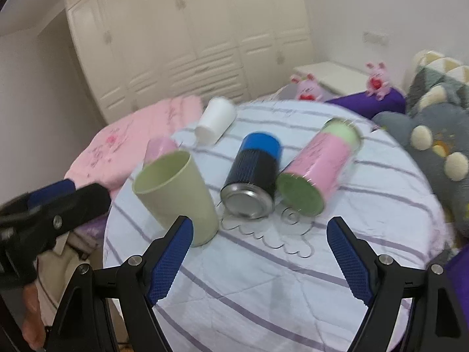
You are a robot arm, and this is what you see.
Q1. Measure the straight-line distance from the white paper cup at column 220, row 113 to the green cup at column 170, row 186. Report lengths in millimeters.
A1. 258

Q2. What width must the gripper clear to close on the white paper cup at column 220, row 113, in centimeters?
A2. 5.8

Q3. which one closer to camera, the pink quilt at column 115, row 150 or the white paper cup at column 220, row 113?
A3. white paper cup

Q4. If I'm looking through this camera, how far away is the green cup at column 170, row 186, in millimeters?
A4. 176

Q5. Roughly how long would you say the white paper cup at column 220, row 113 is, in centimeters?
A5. 11.0

